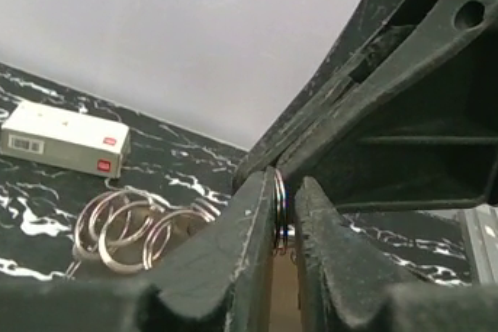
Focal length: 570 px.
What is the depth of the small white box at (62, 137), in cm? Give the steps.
Real size ≈ 11.9 cm
Endpoints: (2, 125), (128, 152)
Size in the image = √((128 − 2)² + (152 − 125)²) = 129 px
Depth = focal length × real size ÷ size in the image = 570 × 11.9 ÷ 129 = 52.6 cm
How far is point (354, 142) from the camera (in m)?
0.158
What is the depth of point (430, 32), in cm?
15.8
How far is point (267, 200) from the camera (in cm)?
13.0
